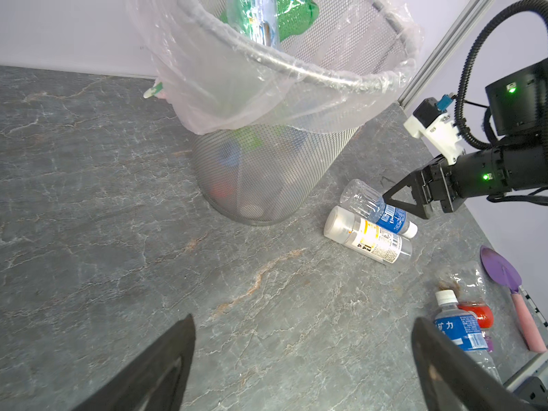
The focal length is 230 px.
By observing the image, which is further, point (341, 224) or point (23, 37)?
point (23, 37)

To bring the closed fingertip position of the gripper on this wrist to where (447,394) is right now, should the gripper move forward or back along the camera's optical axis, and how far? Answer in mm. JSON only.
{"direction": "back", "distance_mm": 23}

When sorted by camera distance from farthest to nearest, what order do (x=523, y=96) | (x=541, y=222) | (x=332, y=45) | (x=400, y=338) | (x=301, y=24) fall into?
(x=541, y=222) > (x=400, y=338) > (x=332, y=45) > (x=301, y=24) > (x=523, y=96)

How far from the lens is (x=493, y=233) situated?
600 mm

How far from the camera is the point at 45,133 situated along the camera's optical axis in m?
0.40

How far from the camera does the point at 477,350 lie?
32.6cm

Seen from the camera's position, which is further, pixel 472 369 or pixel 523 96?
pixel 523 96

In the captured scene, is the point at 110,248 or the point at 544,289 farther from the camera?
the point at 544,289

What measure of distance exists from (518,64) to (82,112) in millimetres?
954

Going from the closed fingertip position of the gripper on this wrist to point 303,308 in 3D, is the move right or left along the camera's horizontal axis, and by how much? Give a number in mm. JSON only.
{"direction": "right", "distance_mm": 39}

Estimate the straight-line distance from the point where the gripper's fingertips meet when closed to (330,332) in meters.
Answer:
0.30

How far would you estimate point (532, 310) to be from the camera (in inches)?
18.53

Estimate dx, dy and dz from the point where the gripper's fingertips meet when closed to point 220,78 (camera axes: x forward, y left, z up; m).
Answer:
(0.087, 0.050, 0.141)

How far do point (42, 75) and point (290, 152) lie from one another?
502 mm

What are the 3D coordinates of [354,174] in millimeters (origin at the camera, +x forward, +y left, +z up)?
(533, -194, 69)

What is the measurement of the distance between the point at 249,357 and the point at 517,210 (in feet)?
2.39

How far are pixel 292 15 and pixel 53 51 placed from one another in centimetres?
45.5

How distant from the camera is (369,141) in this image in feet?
1.99

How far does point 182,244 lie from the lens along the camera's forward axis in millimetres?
367

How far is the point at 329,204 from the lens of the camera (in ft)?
1.54

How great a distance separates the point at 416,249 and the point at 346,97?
16.55 inches

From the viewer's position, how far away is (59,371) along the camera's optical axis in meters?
0.28

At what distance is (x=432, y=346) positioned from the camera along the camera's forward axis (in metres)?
0.07

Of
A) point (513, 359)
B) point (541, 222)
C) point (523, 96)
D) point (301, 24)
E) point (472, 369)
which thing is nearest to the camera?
point (472, 369)

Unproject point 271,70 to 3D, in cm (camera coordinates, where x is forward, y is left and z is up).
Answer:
(16.2, 0.1, 8.9)

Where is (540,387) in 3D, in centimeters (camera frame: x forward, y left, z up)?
(37.7, -48.8, -31.2)

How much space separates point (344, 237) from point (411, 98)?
0.67m
